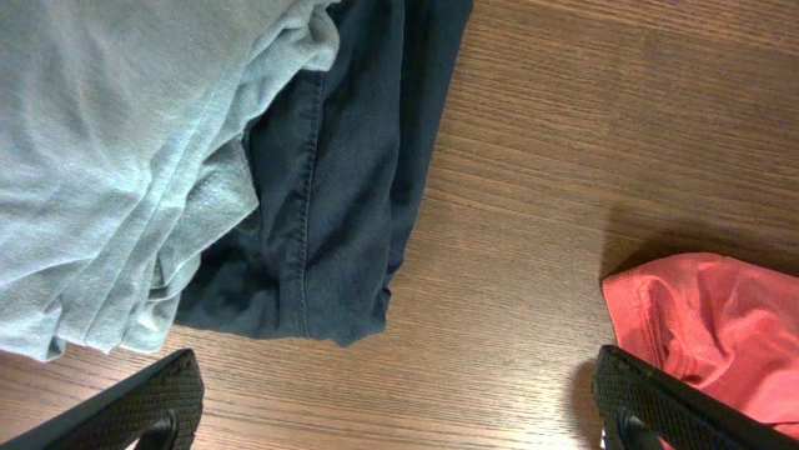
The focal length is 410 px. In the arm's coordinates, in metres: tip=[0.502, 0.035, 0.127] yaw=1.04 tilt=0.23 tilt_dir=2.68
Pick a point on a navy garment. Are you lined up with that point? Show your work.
Navy garment: pixel (292, 279)
Where the gripper would land: (403, 243)
Gap right in the image ≈ -0.049 m
Gap up in the image ≈ -0.010 m
Image right, in the arm's axes = (cos(yaw), sin(yaw)) = (cos(1.04), sin(1.04)) = (0.506, 0.862)
Image up, in the arm's axes = (-sin(yaw), cos(yaw)) = (-0.862, 0.506)
Move = gap right × image right + gap up × image up = -0.049 × (0.506, 0.862) + (-0.010) × (-0.862, 0.506) = (-0.016, -0.047) m
Target = tip + move = (0.502, 0.035) + (-0.016, -0.047) = (0.486, -0.012) m
Distance to move = √((-0.016)² + (-0.047)²) = 0.050 m
Lined up (within 0.02 m)? 0.050 ≥ 0.02, so no
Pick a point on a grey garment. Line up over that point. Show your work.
Grey garment: pixel (140, 80)
Where the gripper would land: (403, 243)
Gap right in the image ≈ -0.077 m
Gap up in the image ≈ 0.068 m
Image right, in the arm's axes = (cos(yaw), sin(yaw)) = (cos(1.04), sin(1.04)) = (0.506, 0.862)
Image up, in the arm's axes = (-sin(yaw), cos(yaw)) = (-0.862, 0.506)
Move = gap right × image right + gap up × image up = -0.077 × (0.506, 0.862) + 0.068 × (-0.862, 0.506) = (-0.098, -0.032) m
Target = tip + move = (0.502, 0.035) + (-0.098, -0.032) = (0.404, 0.003) m
Distance to move = √((-0.098)² + (-0.032)²) = 0.103 m
Lined up before moving (within 0.02 m)? 0.103 ≥ 0.02, so no
